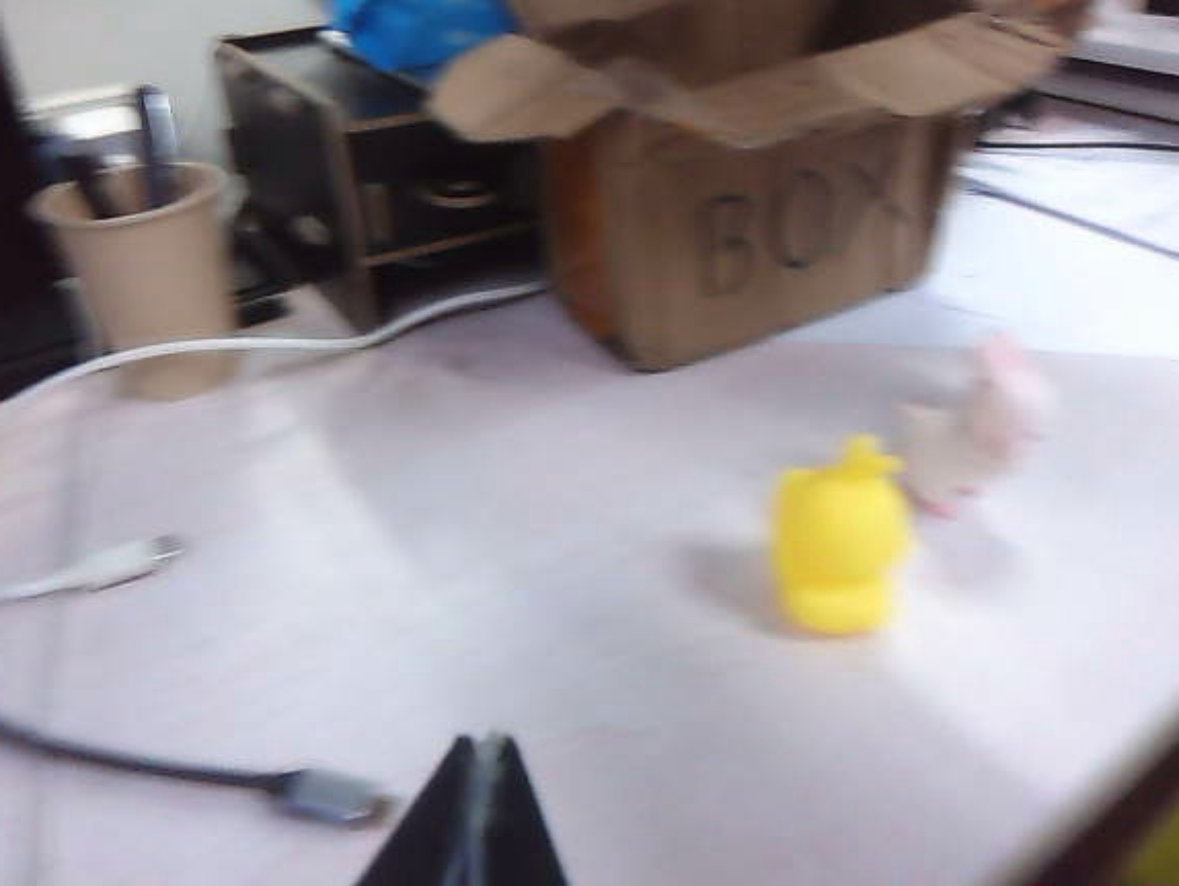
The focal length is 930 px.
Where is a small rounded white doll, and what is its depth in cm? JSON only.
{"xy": [958, 449], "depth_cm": 32.5}
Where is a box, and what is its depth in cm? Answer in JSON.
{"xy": [752, 136], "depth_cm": 31.9}
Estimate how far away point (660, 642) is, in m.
0.296
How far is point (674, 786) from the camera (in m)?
0.253
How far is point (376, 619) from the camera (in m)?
0.312
